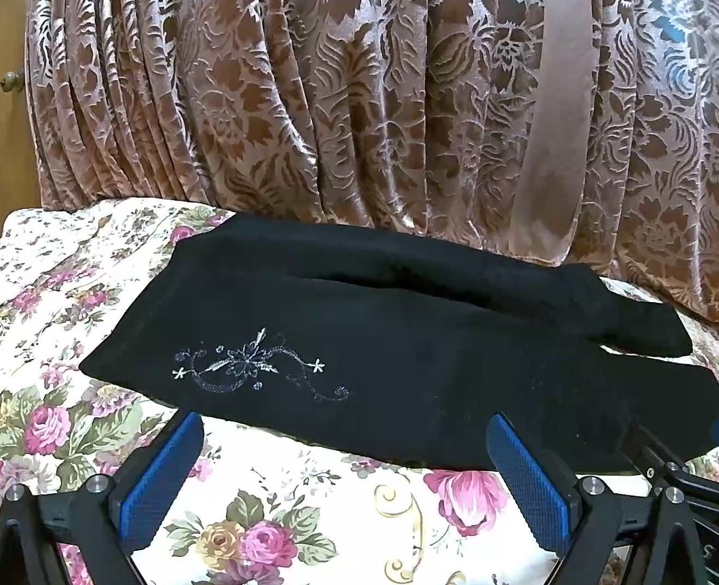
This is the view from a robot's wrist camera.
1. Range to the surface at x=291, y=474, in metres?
0.189
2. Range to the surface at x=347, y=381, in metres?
0.256
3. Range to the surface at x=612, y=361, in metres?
0.317
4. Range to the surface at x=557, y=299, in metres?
0.398
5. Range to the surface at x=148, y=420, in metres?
0.210
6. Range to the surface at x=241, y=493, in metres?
0.171
